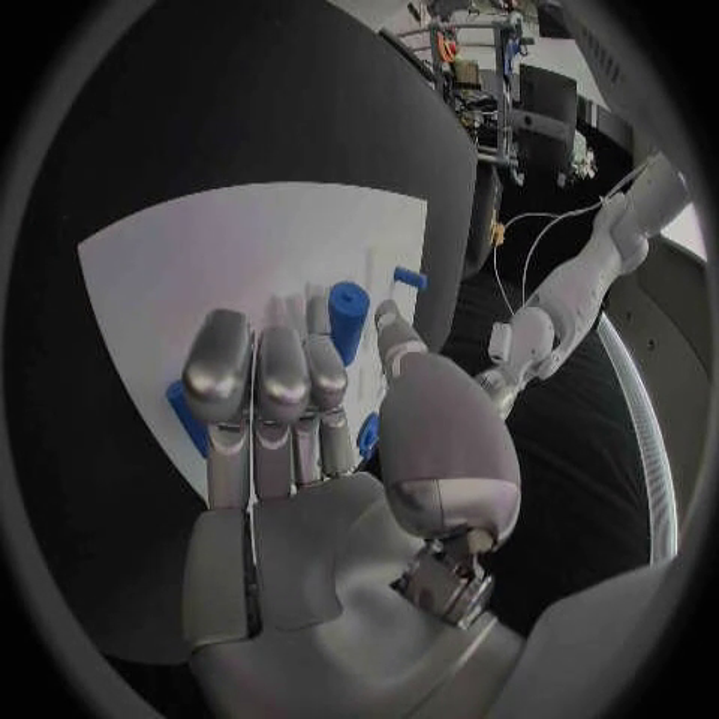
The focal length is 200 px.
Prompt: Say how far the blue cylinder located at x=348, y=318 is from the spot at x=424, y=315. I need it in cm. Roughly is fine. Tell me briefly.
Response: About 31 cm apart.

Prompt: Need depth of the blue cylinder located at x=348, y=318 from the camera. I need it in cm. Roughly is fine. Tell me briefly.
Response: I'd estimate 15 cm.

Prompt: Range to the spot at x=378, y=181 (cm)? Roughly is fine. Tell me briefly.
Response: Roughly 17 cm.

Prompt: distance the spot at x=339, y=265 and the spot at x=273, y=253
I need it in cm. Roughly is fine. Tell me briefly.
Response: Approximately 6 cm.

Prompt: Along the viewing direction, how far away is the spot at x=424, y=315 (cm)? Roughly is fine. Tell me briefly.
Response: About 41 cm.

